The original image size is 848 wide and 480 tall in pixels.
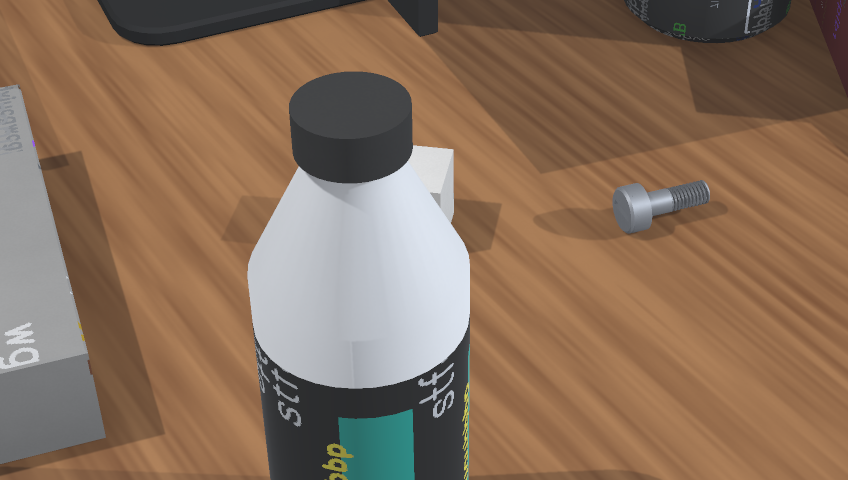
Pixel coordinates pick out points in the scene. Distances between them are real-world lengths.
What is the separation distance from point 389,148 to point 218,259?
238mm

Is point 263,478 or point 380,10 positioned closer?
point 263,478

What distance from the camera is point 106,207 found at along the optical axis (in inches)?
23.75

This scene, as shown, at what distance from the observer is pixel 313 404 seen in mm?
383

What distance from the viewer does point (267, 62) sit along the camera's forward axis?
2.265 feet

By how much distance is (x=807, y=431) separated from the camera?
49.9cm

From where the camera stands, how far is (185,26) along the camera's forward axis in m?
0.700

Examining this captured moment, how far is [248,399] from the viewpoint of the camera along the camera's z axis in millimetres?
515

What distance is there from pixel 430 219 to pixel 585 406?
0.528 feet

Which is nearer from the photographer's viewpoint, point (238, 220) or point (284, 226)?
point (284, 226)

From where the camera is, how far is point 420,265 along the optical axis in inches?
14.48

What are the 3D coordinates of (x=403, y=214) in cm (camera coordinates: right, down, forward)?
(-0.5, -0.6, 36.4)

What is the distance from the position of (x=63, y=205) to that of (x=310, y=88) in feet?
0.891

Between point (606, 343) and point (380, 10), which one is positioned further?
point (380, 10)

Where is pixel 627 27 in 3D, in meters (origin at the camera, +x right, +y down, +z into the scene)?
(0.099, -0.103, 0.711)

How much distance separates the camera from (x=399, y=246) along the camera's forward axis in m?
0.364

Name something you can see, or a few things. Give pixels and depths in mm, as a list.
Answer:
- bottle (360, 299): 363 mm

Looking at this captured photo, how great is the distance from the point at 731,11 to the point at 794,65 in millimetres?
39
